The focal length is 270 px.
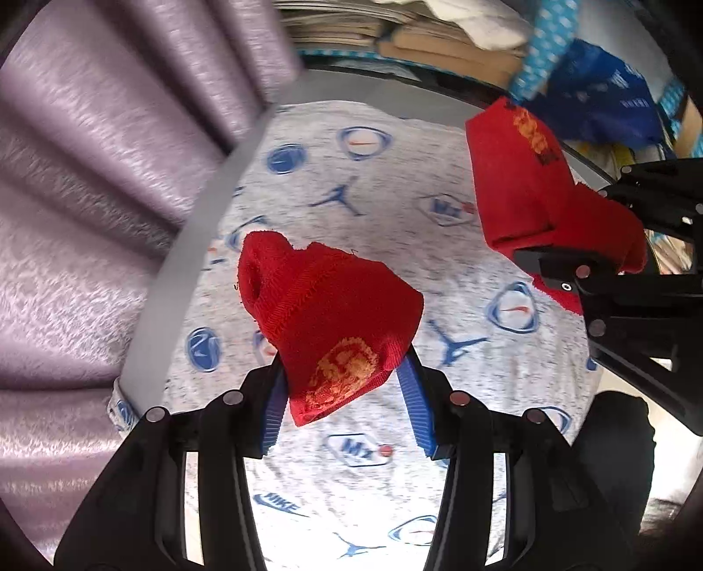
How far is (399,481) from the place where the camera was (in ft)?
0.54

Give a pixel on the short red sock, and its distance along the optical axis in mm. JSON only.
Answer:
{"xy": [325, 325], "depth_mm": 102}

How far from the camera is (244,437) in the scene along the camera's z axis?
0.211 feet

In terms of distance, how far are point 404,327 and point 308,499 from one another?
7.36 inches

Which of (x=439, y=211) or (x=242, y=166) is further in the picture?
(x=242, y=166)

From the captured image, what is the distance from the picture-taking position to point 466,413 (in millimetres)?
68

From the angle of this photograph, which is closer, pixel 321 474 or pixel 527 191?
pixel 527 191

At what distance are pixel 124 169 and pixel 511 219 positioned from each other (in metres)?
0.30

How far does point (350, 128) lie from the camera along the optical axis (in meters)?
0.23

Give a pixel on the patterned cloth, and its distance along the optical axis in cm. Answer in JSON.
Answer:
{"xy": [378, 176], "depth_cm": 21.7}

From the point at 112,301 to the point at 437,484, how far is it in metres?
0.35

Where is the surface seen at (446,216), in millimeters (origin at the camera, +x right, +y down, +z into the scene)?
(81, -52, 202)

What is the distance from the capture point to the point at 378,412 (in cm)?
18.1

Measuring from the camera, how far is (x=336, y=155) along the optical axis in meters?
0.23

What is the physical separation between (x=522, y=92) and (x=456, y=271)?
0.29m

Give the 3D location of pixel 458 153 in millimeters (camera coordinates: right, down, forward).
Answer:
(101, -113, 206)

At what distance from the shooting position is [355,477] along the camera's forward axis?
172 mm

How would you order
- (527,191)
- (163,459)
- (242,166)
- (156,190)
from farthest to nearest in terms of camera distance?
(242,166), (156,190), (527,191), (163,459)

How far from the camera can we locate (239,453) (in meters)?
0.06
